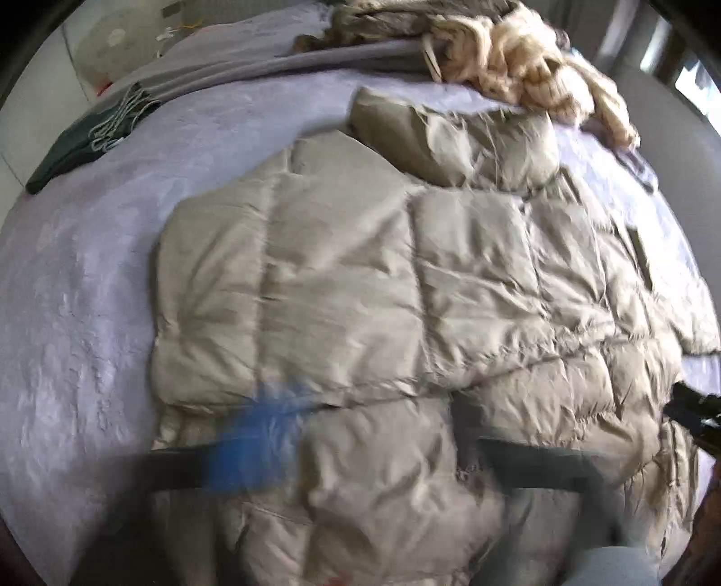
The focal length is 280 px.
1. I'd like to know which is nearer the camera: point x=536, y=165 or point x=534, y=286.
Point x=534, y=286.
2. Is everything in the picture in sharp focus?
No, the dark and blue parts in the foreground are blurred.
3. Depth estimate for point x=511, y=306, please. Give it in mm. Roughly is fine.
~165 mm.
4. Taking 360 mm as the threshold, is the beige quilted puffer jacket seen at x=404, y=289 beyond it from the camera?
No.
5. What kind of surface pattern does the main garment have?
It is quilted into puffy sections divided by stitched seams.
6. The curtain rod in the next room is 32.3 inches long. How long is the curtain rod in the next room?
32.3 inches
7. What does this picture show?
A wide-angle view of a beige puffer jacket spread out on a bed with a pale purple-grey cover, with blurry dark gripper parts in front and other clothes or fabrics lying behind it.
